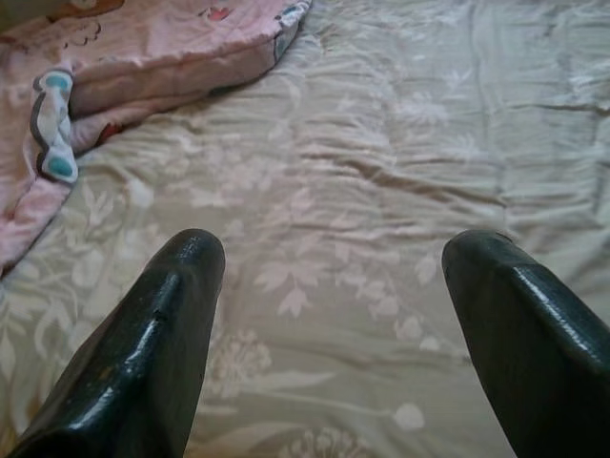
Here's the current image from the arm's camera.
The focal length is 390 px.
[request] Pixel column 195, row 397 closer than pixel column 475, row 186? (Y/N)
[reply] Y.
[request] Pixel column 166, row 232 and pixel column 395, row 298: which is further from the camera? Answer in a sentence.
[reply] As for pixel column 166, row 232 and pixel column 395, row 298, the farther away is pixel column 166, row 232.
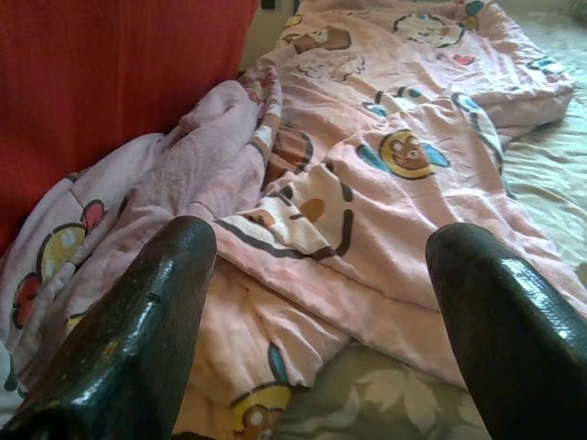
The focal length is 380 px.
[request] Pixel column 54, row 16 closer than pixel column 291, row 116? (Y/N)
[reply] Y.
[request] Pixel column 182, row 159 and pixel column 174, row 67: which is further from the camera? Answer in a sentence.
[reply] As for pixel column 182, row 159 and pixel column 174, row 67, the farther away is pixel column 174, row 67.
